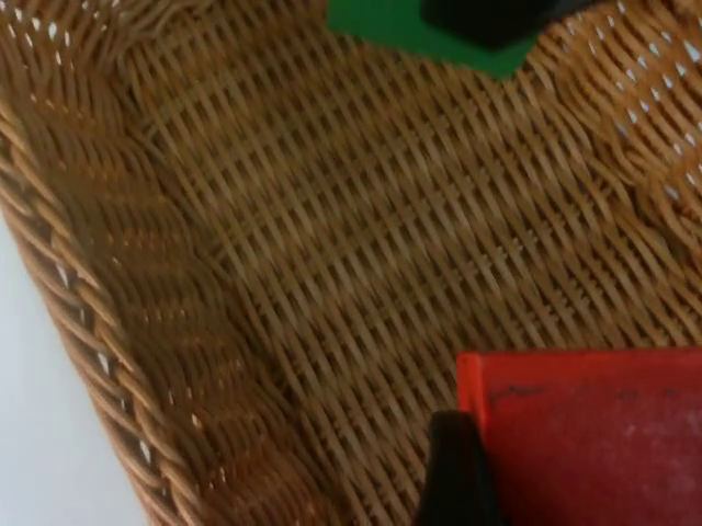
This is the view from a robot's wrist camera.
Is the surface at (547, 379) more than 4 cm from where the picture was taken?
[A] Yes [B] No
[A] Yes
the depth at the surface at (400, 185)?
[A] 22 cm [B] 6 cm [C] 3 cm [D] 12 cm
[A] 22 cm
Tell me how far into the scene the surface at (551, 335) sits, measured from the camera.
[A] 79 cm [B] 21 cm [C] 41 cm
[B] 21 cm
Say the depth of the surface at (565, 329).
[A] 182 cm [B] 21 cm [C] 89 cm [D] 43 cm
[B] 21 cm
